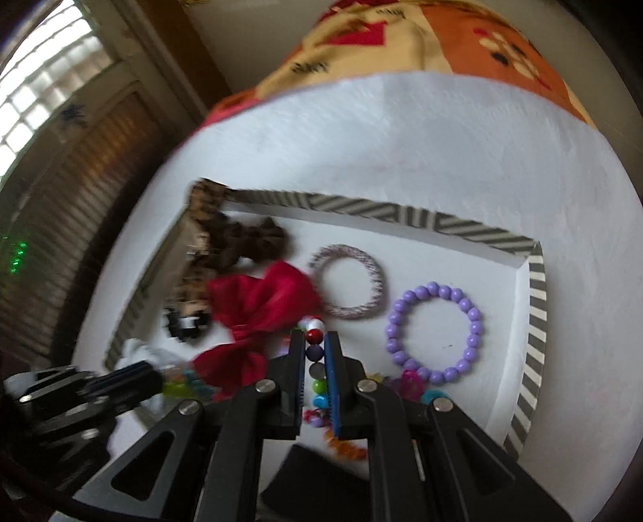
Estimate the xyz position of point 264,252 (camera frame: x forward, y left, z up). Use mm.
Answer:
(202, 39, 18)

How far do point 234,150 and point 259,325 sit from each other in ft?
0.760

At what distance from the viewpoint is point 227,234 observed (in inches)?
8.32

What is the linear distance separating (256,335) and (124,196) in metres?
0.510

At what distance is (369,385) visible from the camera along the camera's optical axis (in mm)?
78

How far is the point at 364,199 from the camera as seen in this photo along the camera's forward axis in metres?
0.167

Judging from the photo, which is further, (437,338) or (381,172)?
(381,172)

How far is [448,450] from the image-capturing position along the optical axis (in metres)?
0.045

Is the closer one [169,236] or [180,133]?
[169,236]

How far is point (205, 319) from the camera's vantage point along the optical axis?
0.646 ft

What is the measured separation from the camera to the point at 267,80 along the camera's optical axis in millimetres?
267

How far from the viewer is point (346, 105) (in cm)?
21.9

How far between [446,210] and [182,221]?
0.868 feet

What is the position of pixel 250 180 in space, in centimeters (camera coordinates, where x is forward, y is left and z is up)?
(25.7, 6.8, 10.5)

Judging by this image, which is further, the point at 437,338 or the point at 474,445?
the point at 437,338

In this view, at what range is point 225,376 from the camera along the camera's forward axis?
15.5 centimetres

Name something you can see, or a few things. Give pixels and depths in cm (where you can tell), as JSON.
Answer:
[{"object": "bow", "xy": [257, 309], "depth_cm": 17.0}, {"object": "tray", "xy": [537, 289]}, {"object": "bead bracelet", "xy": [316, 353]}]

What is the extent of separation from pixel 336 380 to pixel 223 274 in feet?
0.547
